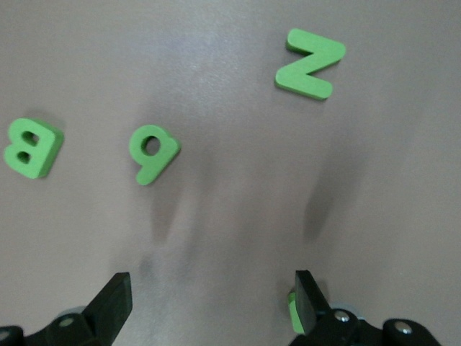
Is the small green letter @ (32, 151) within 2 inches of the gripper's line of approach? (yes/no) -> no
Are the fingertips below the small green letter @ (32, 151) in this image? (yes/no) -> yes
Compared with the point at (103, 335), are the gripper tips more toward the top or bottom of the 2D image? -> top
